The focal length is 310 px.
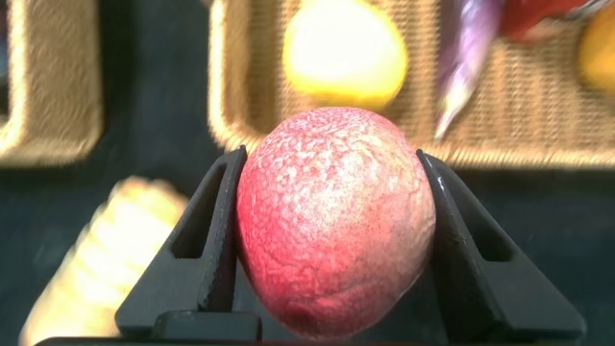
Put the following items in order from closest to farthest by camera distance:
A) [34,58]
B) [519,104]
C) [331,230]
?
1. [331,230]
2. [34,58]
3. [519,104]

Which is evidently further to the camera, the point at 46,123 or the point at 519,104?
the point at 519,104

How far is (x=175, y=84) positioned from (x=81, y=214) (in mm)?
127

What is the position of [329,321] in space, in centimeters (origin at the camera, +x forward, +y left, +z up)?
(8.9, -0.7, -4.2)

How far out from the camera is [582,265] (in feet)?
0.81

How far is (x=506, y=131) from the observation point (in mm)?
239

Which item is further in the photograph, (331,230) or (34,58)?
(34,58)

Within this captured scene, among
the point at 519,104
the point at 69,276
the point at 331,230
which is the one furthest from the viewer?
the point at 519,104

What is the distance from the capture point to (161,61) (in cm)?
24.0

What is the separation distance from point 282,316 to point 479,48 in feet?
0.70

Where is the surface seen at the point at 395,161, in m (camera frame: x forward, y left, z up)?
(0.099, -0.028, 0.005)

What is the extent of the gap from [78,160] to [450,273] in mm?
270

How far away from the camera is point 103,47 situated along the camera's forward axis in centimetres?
24.0

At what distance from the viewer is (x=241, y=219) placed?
101 mm

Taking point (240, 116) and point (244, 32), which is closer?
point (240, 116)

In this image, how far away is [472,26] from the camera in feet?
0.67

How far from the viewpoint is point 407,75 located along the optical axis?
0.24 metres

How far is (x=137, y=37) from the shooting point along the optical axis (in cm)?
24.0

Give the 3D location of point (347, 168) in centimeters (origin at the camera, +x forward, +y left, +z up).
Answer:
(9.3, -1.2, 0.2)

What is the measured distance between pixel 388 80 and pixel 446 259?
0.397 feet

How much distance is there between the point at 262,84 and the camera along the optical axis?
9.32 inches

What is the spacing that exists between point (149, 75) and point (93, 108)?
0.156ft

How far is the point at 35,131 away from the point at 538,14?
0.31 meters
